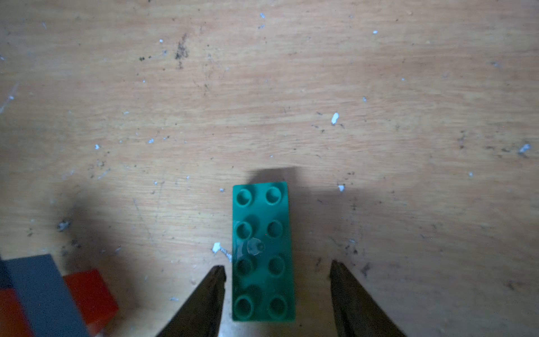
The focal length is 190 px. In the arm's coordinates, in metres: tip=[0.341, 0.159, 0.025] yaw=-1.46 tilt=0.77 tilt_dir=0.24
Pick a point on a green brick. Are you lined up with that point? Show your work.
Green brick: at (262, 250)
Spot straight below the gripper: (273, 274)
Error right in the image ≈ -0.004 m
Error up in the image ≈ 0.011 m
Image right, in the arm's axes = (cos(yaw), sin(yaw)) = (cos(-1.46), sin(-1.46)) = (0.111, -0.994)
Image up, in the arm's axes = (-sin(yaw), cos(yaw)) = (0.994, 0.111)
Move = error right × image right + error up × image up = -0.004 × (0.111, -0.994) + 0.011 × (0.994, 0.111) = (0.010, 0.005) m
New position = tip + move = (0.341, 0.159) + (0.010, 0.005) = (0.351, 0.164) m
Distance to move = √(0.010² + 0.005²) = 0.011 m
Lined up (within 0.02 m)? 0.011 < 0.02, so yes
